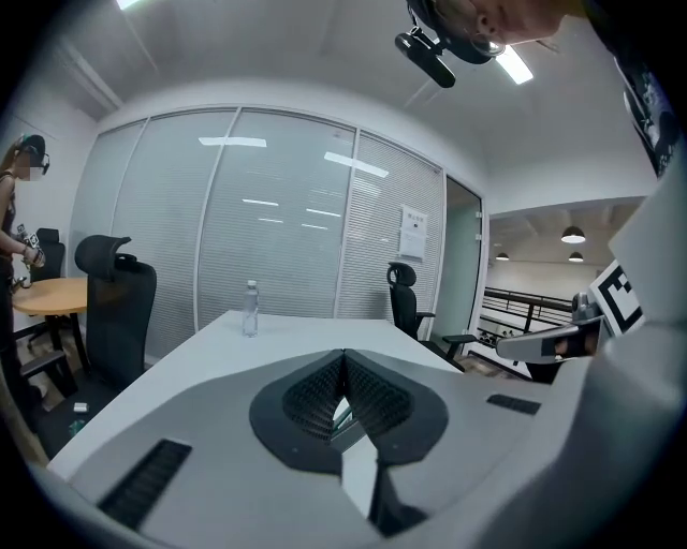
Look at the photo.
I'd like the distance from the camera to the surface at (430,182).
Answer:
roughly 149.1cm
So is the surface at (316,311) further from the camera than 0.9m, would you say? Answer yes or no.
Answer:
yes
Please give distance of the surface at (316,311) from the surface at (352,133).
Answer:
roughly 162.8cm
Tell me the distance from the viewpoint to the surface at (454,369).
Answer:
roughly 49.1cm
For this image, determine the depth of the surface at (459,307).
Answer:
roughly 201.3cm
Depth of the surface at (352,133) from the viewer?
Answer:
roughly 121.8cm
